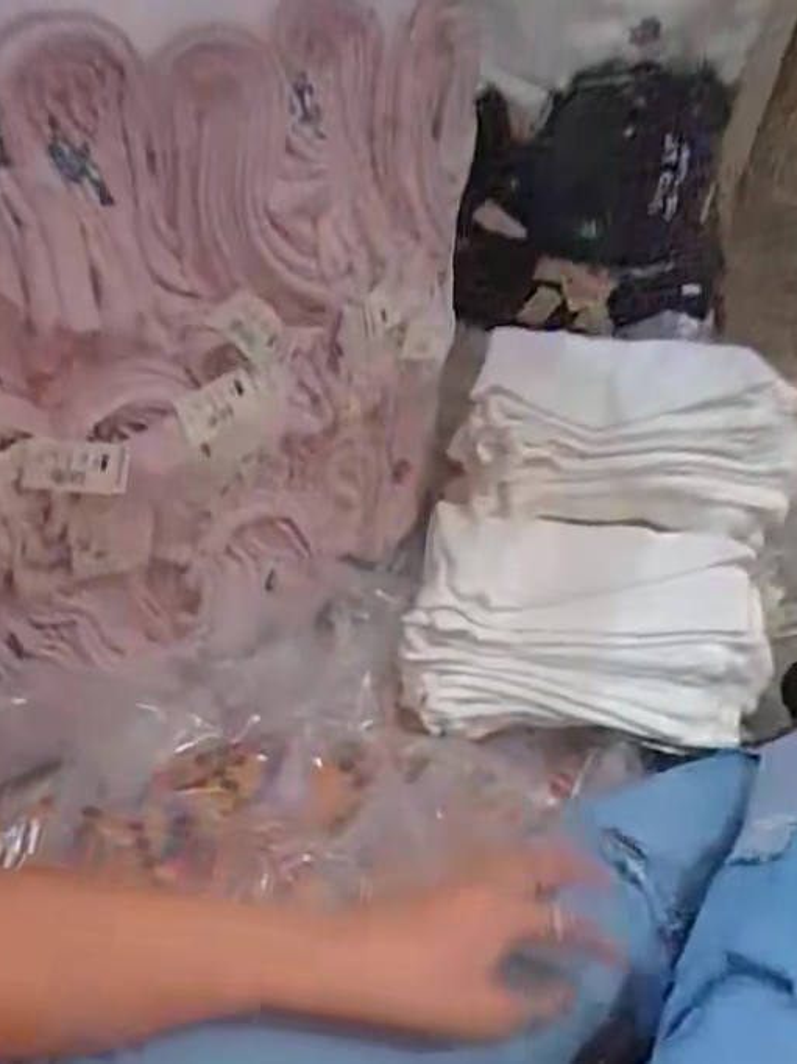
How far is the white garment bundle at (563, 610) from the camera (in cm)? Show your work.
Endpoints: (403, 619), (772, 665)
Actual size ≈ 27.9 cm
Size in the image = √((772 − 403)² + (665 − 619)²) = 372 px
Focal length ≈ 900 px
Distance from the camera = focal length × actual size ÷ size in the image = 900 × 27.9 ÷ 372 = 67.5 cm
